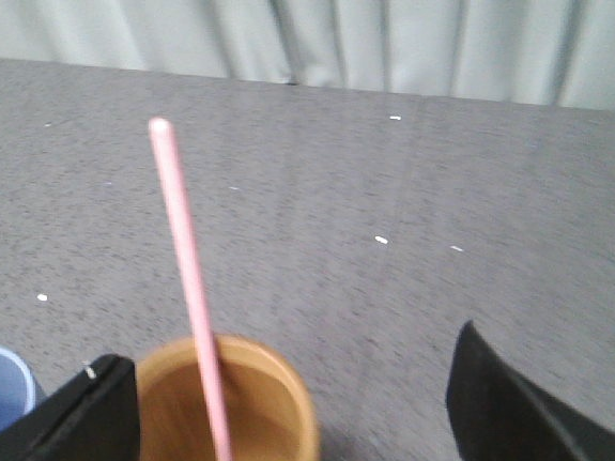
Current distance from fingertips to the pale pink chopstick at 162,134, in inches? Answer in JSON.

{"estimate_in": 4.5}

